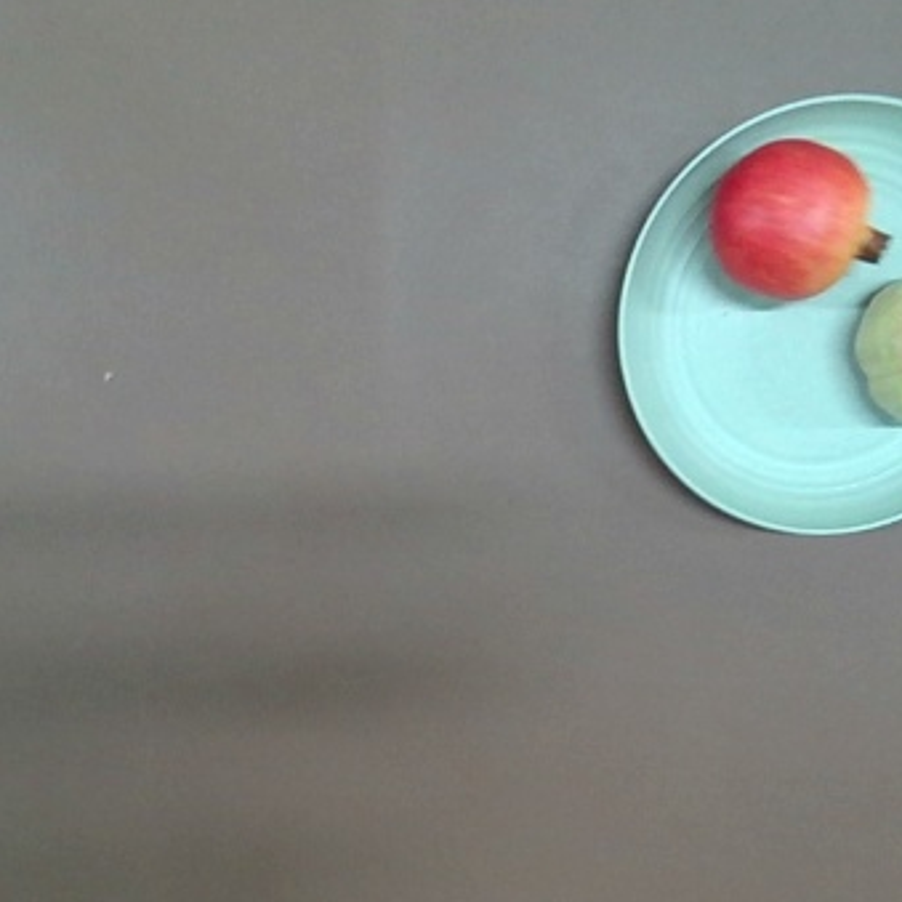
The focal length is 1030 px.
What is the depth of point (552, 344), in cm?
57.5
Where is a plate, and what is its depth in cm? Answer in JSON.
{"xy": [746, 392], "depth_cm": 56.8}
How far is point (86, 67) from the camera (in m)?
0.557
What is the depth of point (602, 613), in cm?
60.6
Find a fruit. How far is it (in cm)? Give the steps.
Pixel: (788, 224)
Opposite edges: (758, 151), (826, 286)
Size in pixels = √((826 − 758)² + (286 − 151)²) = 151 px
Actual size ≈ 7.3 cm
Depth = focal length × actual size / size in pixels = 1030 × 7.3 / 151 = 49.8 cm
